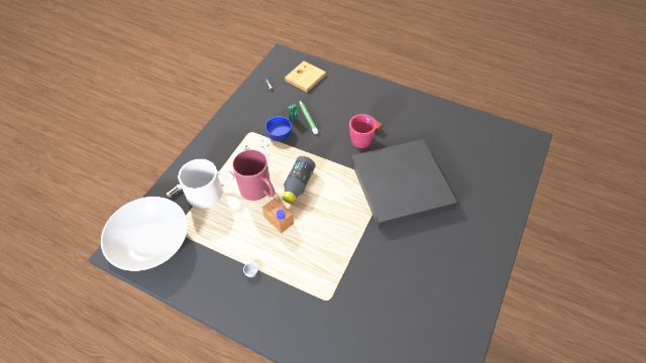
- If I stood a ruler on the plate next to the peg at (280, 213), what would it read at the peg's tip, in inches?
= 0.4
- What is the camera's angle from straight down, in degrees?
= 36
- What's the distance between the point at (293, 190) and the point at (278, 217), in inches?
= 3.4
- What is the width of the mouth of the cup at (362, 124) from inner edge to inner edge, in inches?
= 2.4
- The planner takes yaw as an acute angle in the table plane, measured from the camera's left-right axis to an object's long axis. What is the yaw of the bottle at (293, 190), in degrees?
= 70
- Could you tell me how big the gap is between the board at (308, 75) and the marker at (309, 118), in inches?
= 1.7
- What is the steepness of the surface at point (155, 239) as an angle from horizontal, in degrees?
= 0
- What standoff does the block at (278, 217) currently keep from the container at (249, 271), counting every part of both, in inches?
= 3.8
